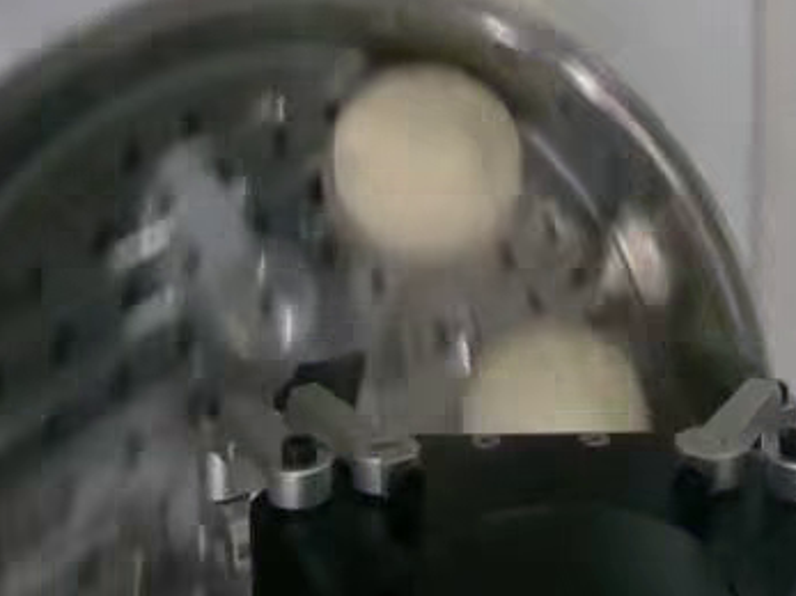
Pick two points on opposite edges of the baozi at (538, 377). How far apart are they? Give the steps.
Actual size: about 6.4 cm
Opposite edges: (475, 377), (638, 377)
Size in the image = 638 - 475 = 163 px
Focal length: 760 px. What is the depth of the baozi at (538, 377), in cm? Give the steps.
Distance from the camera = focal length * actual size / size in the image = 760 * 6.4 / 163 = 29.8 cm
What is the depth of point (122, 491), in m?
0.261
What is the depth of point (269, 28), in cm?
26.7
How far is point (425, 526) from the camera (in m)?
0.141
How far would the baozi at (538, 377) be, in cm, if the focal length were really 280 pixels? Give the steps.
Distance from the camera = focal length * actual size / size in the image = 280 * 6.4 / 163 = 11.0 cm
